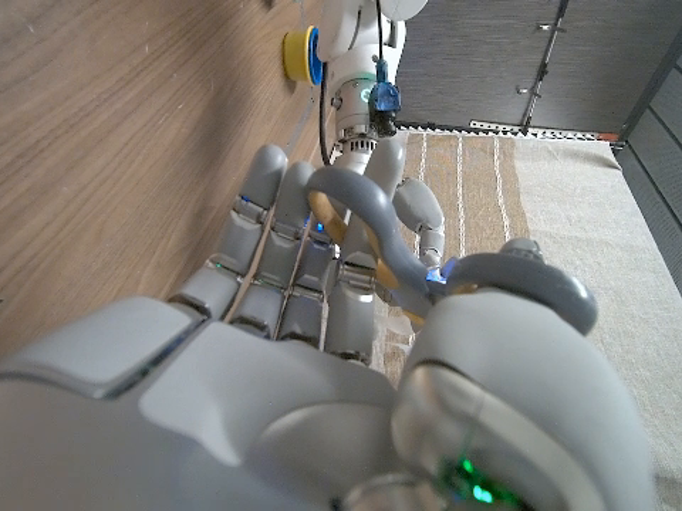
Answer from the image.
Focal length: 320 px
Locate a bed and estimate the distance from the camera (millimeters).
bed not visible

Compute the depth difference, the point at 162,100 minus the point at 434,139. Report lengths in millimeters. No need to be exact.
-716 mm

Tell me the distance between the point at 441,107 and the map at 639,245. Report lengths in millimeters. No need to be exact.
not in the image

